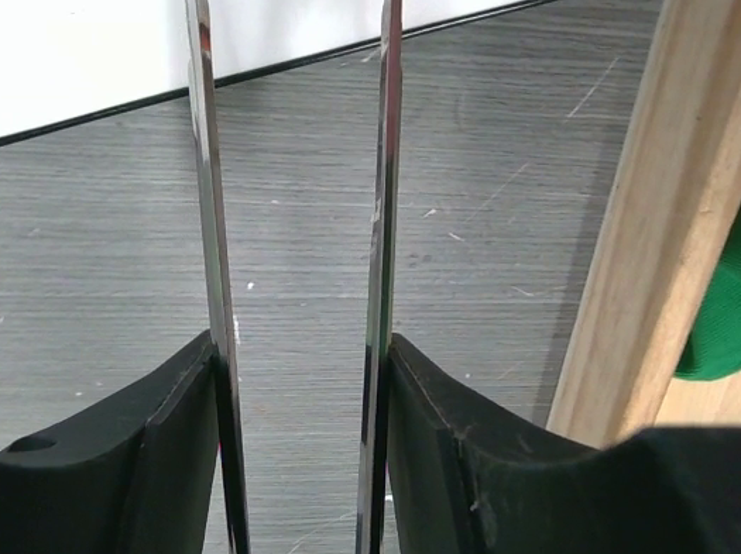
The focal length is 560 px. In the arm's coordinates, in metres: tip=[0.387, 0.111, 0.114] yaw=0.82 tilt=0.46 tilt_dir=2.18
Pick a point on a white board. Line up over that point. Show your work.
White board: pixel (58, 27)
Going straight down, the gripper lands at: (281, 224)
Gap right in the picture ≈ -0.073 m
Gap up in the picture ≈ 0.078 m
Picture right, in the arm's axes = (cos(yaw), sin(yaw)) = (cos(0.82), sin(0.82)) = (0.682, 0.731)
Picture up, in the arm's axes = (-sin(yaw), cos(yaw)) = (-0.731, 0.682)
Move = gap right × picture right + gap up × picture up = -0.073 × (0.682, 0.731) + 0.078 × (-0.731, 0.682) = (-0.107, 0.000) m
Target = tip + move = (0.387, 0.111) + (-0.107, 0.000) = (0.280, 0.111) m
Distance to move = √((-0.107)² + 0.000²) = 0.107 m
Lined up before moving (within 0.02 m)? 0.107 ≥ 0.02, so no
